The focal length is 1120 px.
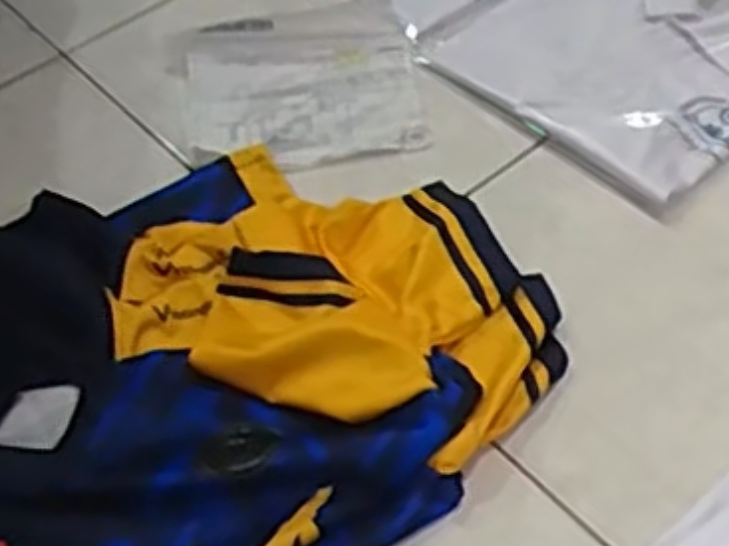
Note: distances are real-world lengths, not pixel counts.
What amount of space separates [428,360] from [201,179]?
0.814ft

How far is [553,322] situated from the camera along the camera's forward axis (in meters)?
0.805

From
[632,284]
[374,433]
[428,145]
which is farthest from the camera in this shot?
[428,145]

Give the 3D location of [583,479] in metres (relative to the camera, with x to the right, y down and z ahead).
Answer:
(0.146, 0.138, 0.742)

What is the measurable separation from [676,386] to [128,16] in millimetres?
580

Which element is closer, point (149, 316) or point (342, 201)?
point (149, 316)

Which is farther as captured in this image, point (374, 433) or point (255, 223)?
point (255, 223)

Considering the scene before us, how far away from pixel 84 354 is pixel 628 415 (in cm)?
36.8

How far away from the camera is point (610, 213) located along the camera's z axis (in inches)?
34.04

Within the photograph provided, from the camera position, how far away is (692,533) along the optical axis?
697 mm

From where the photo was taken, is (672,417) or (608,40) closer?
(672,417)

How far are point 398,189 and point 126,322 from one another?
0.818 ft

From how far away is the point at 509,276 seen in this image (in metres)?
0.819

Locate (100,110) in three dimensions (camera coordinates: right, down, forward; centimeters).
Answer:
(-21.8, -13.5, 94.5)

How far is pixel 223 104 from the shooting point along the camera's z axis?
3.130 ft

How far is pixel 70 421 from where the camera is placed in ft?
2.437

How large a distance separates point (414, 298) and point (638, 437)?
0.182 meters

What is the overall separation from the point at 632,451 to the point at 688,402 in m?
0.056

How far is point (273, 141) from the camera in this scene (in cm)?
92.7

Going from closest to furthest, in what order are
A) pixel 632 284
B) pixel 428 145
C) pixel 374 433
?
pixel 374 433, pixel 632 284, pixel 428 145

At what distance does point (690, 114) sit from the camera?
3.006ft

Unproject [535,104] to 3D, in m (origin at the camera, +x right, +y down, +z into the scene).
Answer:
(0.143, -0.141, 0.925)

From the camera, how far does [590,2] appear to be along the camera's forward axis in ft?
3.281
